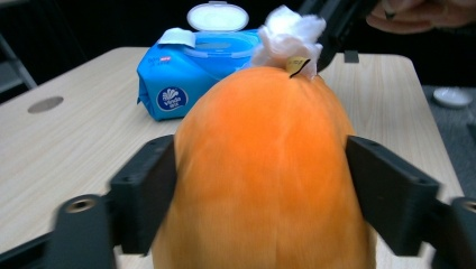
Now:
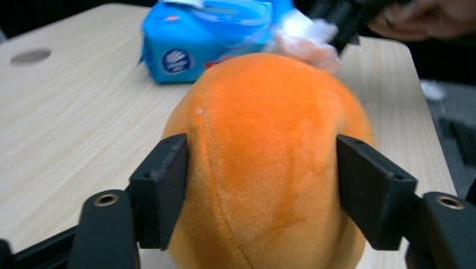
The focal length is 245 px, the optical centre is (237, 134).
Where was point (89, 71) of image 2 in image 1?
[95, 113]
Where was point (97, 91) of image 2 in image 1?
[101, 132]
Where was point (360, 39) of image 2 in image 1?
[359, 56]
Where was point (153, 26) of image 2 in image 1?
[147, 68]
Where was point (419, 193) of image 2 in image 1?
hidden
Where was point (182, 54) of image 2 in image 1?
[176, 91]
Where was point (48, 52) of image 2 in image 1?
[61, 98]
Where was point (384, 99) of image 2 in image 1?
[386, 116]
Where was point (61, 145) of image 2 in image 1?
[63, 189]
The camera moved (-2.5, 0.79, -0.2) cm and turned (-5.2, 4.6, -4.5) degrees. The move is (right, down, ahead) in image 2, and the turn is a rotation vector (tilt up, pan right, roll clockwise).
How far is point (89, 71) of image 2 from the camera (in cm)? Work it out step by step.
In image 1: (95, 113)
Lens distortion: small
Without the rotation = (95, 113) rotated by (5.2, -4.6, 4.5) degrees = (68, 76)
Shift in x = 68 - 89 = -21 px
Pixels from centre = 68 - 237 = -169 px
Depth = (focal length × move right - pixels from centre × move ahead) / shift = (245 × (-2.5) - (-169) × (-0.2)) / (-21) = (-612.5 - 33.8) / (-21) = -646.3 / (-21) = 30.8 cm
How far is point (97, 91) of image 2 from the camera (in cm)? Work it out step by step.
In image 1: (101, 132)
Lens distortion: small
Without the rotation = (101, 132) rotated by (5.2, -4.6, 4.5) degrees = (74, 97)
Shift in x = 74 - 97 = -23 px
Pixels from centre = 74 - 237 = -163 px
Depth = (focal length × move right - pixels from centre × move ahead) / shift = (245 × (-2.5) - (-163) × (-0.2)) / (-23) = (-612.5 - 32.6) / (-23) = -645.1 / (-23) = 28.0 cm
